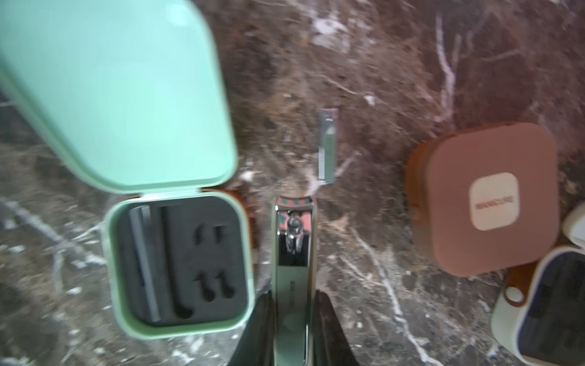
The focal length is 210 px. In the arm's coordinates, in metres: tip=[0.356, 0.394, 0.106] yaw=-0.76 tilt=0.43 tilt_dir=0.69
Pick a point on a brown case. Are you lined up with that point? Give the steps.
Brown case: pixel (482, 192)
Spot straight below the gripper: (291, 305)
Offset right in the picture: about 0.152 m
Offset up in the picture: about 0.046 m
Picture right, in the arm's axes = (cos(yaw), sin(yaw)) = (cos(-0.76), sin(-0.76)) = (0.725, -0.689)
Picture up, in the arm's axes = (-sin(yaw), cos(yaw)) = (0.689, 0.725)
Move = offset right * picture right + offset up * picture up = 0.152 * (0.725, -0.689) + 0.046 * (0.689, 0.725) = (0.142, -0.071) m
New position = tip + move = (0.356, 0.394) + (0.142, -0.071) = (0.498, 0.323) m
Length of the move = sqrt(0.142^2 + (-0.071)^2) = 0.159 m
Lined up (within 0.02 m)? 0.159 >= 0.02, so no
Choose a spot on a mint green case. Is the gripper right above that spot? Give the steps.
Mint green case: pixel (110, 73)
Spot straight below the gripper: (291, 305)
Offset right in the picture: about -0.105 m
Offset up in the picture: about 0.112 m
Picture right, in the arm's axes = (cos(yaw), sin(yaw)) = (cos(-0.76), sin(-0.76)) = (0.725, -0.689)
Picture up, in the arm's axes = (-sin(yaw), cos(yaw)) = (0.689, 0.725)
Move = offset right * picture right + offset up * picture up = -0.105 * (0.725, -0.689) + 0.112 * (0.689, 0.725) = (0.001, 0.154) m
New position = tip + move = (0.356, 0.394) + (0.001, 0.154) = (0.357, 0.548) m
Length of the move = sqrt(0.001^2 + 0.154^2) = 0.154 m
Lined up (within 0.02 m)? 0.154 >= 0.02, so no
